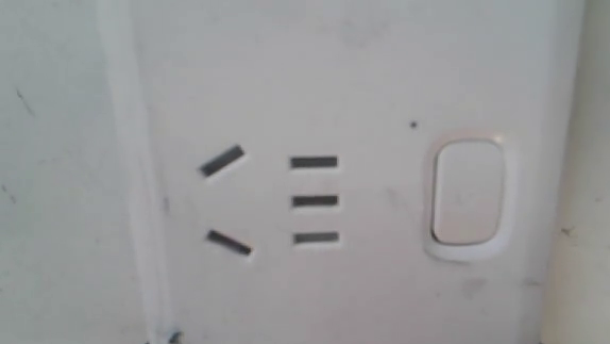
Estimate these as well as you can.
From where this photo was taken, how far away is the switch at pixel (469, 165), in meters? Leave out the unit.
0.073
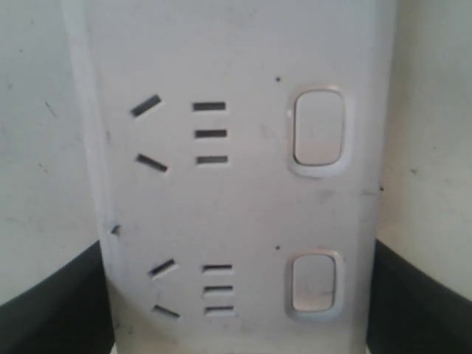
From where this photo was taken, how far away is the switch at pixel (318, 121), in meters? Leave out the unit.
0.073
